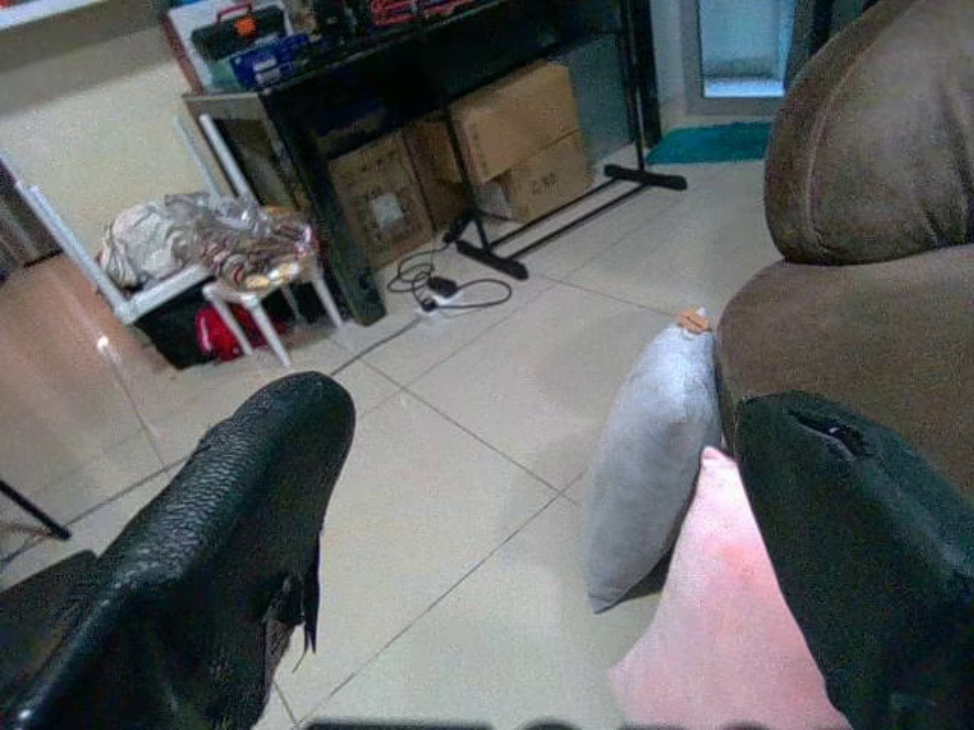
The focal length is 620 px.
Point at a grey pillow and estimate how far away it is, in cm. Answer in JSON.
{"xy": [664, 418], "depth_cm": 73.8}
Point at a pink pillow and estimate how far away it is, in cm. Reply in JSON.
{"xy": [722, 657], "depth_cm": 62.4}
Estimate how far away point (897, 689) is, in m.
0.065
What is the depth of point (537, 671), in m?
0.882
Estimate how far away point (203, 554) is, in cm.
6.2
